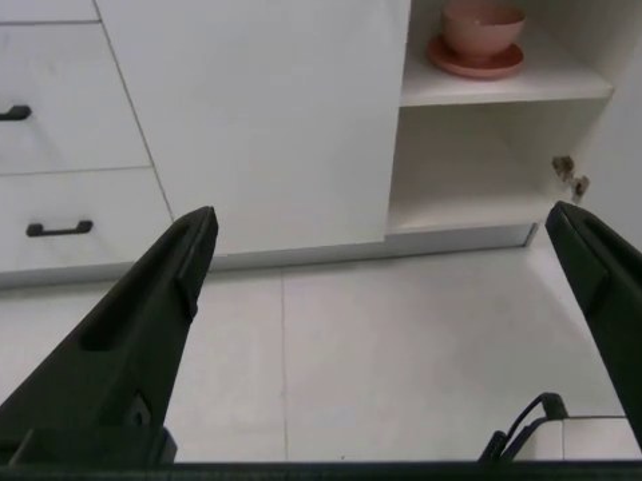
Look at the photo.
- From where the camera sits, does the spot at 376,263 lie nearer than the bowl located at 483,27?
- No.
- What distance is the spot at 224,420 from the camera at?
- Roughly 73 cm.
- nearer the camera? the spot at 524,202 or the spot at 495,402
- The spot at 495,402.
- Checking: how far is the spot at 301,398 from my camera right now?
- Roughly 75 cm.
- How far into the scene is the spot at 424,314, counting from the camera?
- Roughly 85 cm.
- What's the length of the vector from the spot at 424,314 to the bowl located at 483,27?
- Roughly 52 cm.
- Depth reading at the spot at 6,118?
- Roughly 61 cm.
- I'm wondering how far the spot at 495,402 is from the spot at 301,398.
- Roughly 34 cm.
